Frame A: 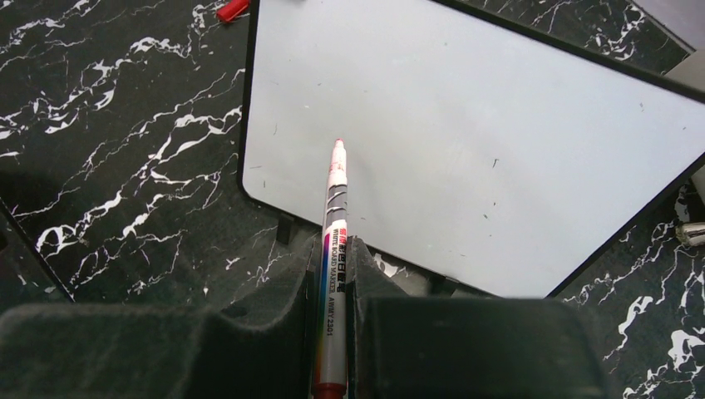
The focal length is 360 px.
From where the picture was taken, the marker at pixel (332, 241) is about 14.0 cm away.
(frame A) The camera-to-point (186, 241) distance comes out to 35.1 cm.
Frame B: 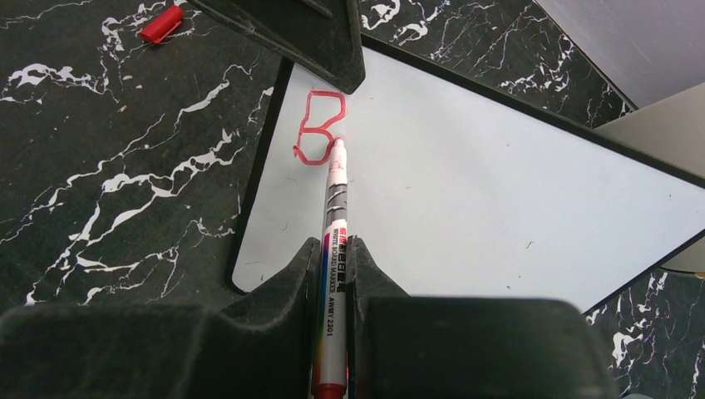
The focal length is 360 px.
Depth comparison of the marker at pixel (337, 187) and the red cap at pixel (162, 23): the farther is the red cap.
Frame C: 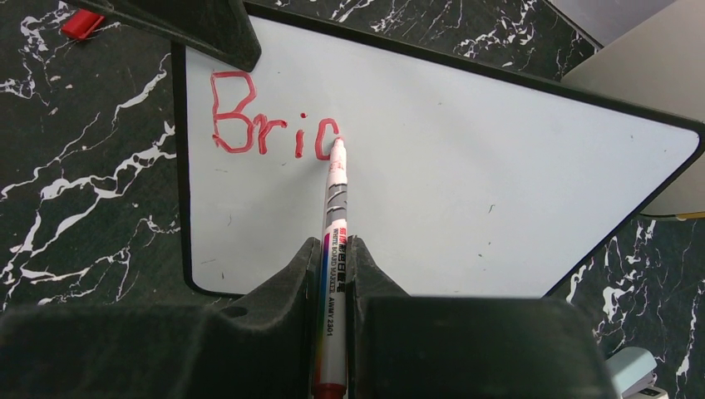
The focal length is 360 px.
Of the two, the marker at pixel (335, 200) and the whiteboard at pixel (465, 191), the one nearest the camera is the marker.
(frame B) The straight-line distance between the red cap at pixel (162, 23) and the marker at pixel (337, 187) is 26.4 cm.
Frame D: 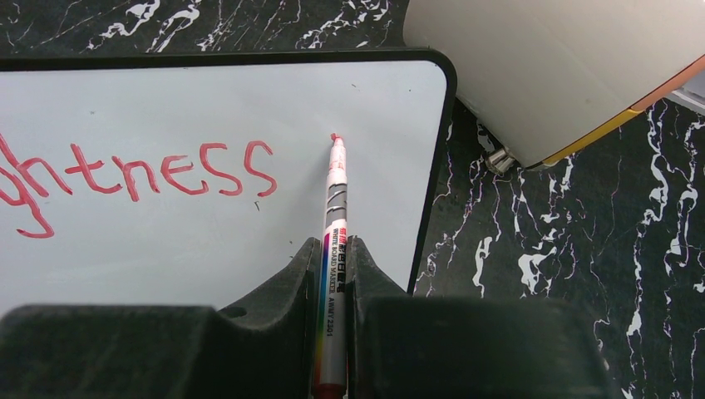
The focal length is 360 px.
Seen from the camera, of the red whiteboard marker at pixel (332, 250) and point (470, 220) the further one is point (470, 220).
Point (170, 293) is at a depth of 23.5 cm.
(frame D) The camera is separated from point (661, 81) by 19.1 cm.
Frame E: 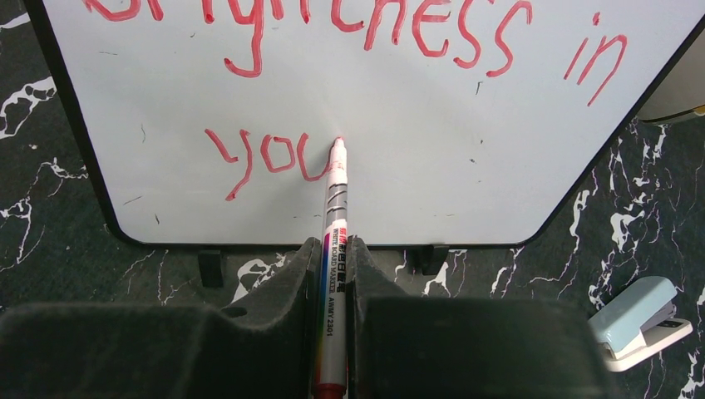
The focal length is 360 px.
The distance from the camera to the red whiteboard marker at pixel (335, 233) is 14.3 cm.
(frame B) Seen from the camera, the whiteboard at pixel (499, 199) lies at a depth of 21.9 cm.
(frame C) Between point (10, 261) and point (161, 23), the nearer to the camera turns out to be point (161, 23).
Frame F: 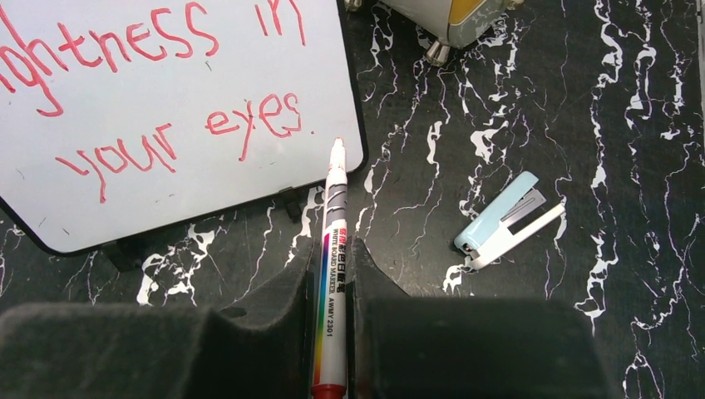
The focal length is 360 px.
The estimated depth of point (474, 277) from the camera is 34.2 cm.
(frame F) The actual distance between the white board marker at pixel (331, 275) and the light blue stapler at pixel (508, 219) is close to 26.1 cm.
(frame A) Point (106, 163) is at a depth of 36.5 cm.
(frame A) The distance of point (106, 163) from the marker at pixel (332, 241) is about 33.6 cm.
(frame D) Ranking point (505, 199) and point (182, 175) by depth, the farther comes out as point (505, 199).
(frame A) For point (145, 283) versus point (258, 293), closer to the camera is point (258, 293).
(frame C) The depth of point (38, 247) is 26.6 cm.
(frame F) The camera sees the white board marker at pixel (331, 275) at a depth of 12.4 cm.
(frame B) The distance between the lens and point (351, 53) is 15.5 cm.
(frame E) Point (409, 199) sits 23.5 cm from the camera.
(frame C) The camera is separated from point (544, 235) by 25.7 cm.
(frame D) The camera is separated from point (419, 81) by 17.9 cm.
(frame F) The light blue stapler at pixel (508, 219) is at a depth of 33.6 cm.
